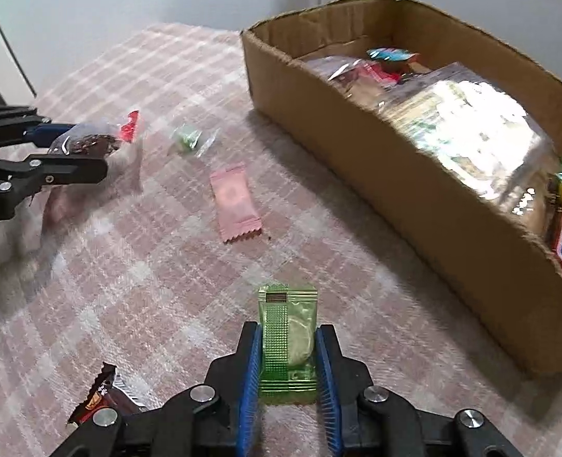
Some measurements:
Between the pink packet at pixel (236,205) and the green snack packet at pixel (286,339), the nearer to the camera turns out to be the green snack packet.
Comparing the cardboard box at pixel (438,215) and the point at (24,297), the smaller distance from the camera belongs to the cardboard box at pixel (438,215).
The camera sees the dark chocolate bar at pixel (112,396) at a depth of 4.0 inches.
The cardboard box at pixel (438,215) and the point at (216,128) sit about 6.3 inches from each other.
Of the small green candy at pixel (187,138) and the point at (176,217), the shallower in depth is the point at (176,217).
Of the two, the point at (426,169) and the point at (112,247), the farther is the point at (112,247).
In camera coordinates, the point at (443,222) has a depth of 4.5 inches.
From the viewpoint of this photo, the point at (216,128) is 8.5 inches away.
